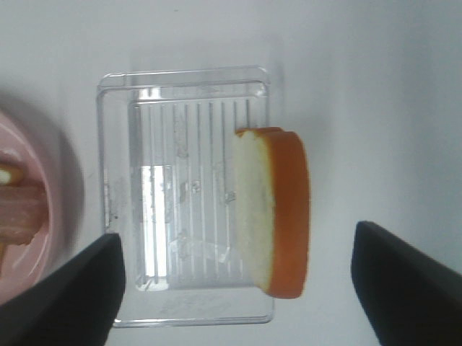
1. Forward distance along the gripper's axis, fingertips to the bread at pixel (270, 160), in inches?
About 3.4 inches, forward only.
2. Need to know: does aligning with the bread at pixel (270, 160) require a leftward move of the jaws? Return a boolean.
false
